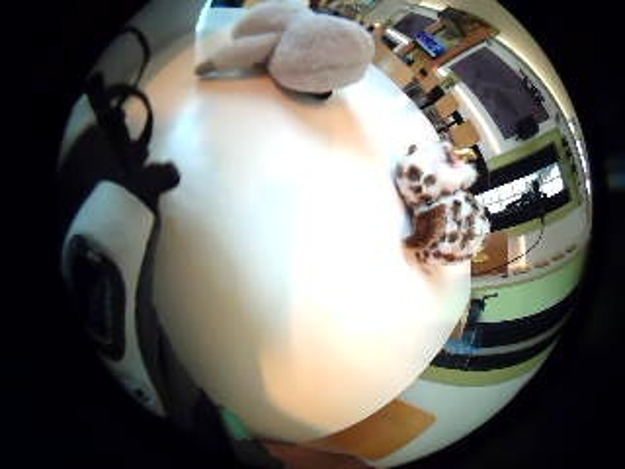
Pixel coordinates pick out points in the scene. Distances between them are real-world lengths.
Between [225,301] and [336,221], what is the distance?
0.349 feet

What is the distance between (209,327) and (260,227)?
0.07m

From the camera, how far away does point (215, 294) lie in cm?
7.0

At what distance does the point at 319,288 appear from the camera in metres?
0.11

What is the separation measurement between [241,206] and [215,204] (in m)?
0.02

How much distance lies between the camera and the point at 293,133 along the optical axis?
126 mm

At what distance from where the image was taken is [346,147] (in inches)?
6.41

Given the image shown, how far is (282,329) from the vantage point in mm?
88

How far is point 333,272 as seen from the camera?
0.400 feet

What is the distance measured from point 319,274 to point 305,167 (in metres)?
0.09

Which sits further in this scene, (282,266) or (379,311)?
(379,311)

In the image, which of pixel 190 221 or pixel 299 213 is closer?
pixel 190 221

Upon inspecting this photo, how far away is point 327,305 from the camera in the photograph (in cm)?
11.3

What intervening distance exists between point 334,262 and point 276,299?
2.26 inches

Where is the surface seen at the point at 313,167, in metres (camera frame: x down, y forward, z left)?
(-0.054, 0.131, 0.004)

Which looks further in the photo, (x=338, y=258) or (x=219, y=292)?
(x=338, y=258)

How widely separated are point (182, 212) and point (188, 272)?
0.119 ft

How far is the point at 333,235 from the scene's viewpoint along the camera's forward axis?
0.13 meters

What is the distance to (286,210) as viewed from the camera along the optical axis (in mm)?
109

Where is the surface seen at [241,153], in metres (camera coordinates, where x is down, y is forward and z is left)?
(-0.054, 0.096, 0.057)

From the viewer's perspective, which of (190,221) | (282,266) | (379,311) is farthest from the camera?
(379,311)

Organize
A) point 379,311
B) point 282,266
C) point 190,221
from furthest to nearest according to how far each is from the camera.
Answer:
point 379,311
point 282,266
point 190,221

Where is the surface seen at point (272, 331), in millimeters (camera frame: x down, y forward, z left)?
(72, 84, 31)
